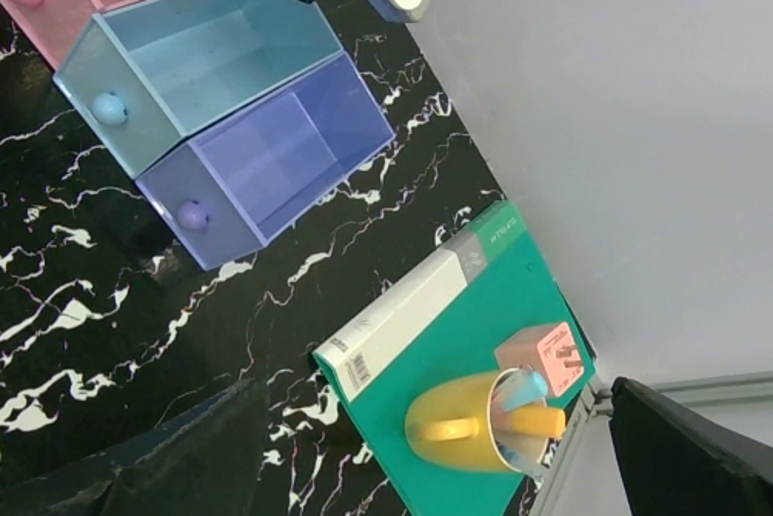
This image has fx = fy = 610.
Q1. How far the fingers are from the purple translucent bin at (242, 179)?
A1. ~13.8 inches

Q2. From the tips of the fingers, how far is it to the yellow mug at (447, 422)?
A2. ~11.4 inches

